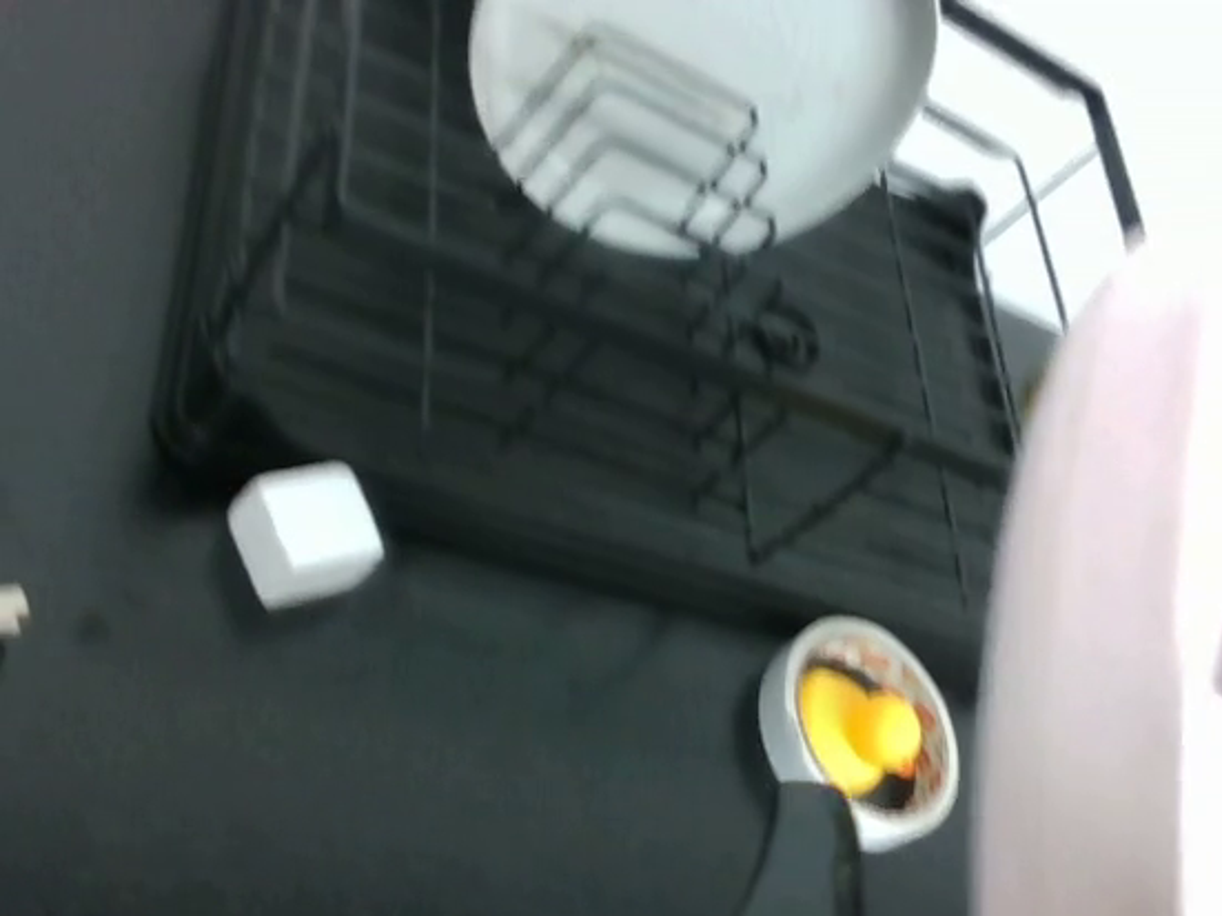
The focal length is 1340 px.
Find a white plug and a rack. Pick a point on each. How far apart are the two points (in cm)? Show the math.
White plug: at (309, 535), depth ≈ 44.1 cm
Rack: at (553, 422), depth ≈ 54.9 cm
Difference in the image plane ≈ 8.3 cm
Depth difference = 54.9 - 44.1 = 10.8 cm
Straight-line distance = √(difference in the image plane² + depth difference²) = √(8.3² + 10.8²) = 13.6 cm
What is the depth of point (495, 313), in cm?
56.2
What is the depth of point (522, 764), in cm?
47.5
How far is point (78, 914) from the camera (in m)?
0.370
